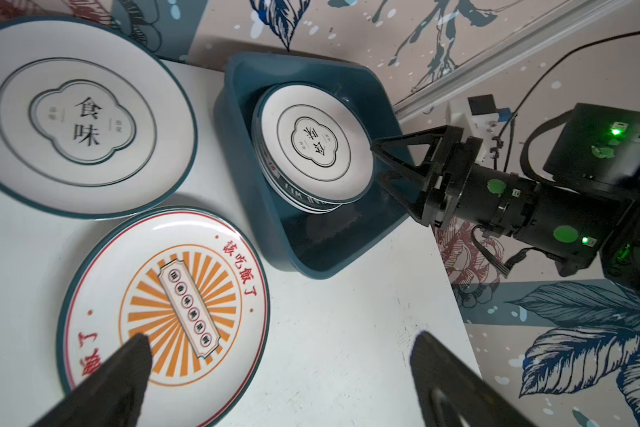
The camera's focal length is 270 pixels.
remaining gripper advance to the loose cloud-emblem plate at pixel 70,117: 18.2 cm
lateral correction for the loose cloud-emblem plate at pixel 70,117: left
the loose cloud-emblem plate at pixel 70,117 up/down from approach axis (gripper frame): up 3.3 cm
